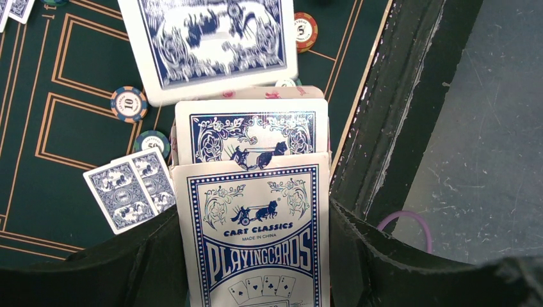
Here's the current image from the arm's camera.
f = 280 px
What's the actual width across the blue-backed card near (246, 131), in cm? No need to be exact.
3

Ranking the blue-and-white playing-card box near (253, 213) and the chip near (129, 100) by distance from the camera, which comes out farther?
chip

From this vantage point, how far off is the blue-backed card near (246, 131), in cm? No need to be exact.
11

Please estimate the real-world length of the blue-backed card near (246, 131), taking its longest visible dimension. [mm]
61

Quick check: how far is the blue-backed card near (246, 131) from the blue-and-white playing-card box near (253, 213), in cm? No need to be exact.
3

